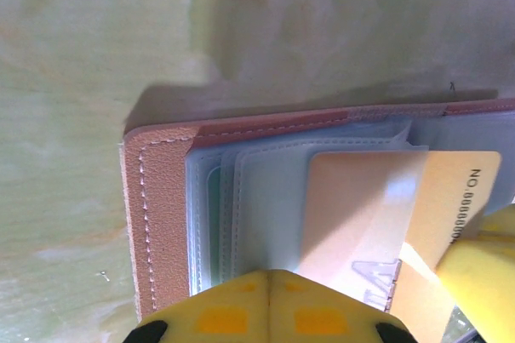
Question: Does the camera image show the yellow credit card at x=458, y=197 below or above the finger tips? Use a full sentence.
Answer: In the camera image, the yellow credit card at x=458, y=197 is above the finger tips.

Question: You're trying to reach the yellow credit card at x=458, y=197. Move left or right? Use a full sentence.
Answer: Compared with the jaws, the yellow credit card is off to the right.

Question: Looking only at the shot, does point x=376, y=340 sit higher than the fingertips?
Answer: No.

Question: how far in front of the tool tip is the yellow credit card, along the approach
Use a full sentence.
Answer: Along the gripper's pointing direction, the yellow credit card lies ahead of the fingertips by 11 millimetres.

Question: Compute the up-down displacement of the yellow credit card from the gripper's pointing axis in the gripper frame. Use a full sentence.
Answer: In the tool frame, the up-or-down offset from the tool line to the yellow credit card is 17 millimetres up.

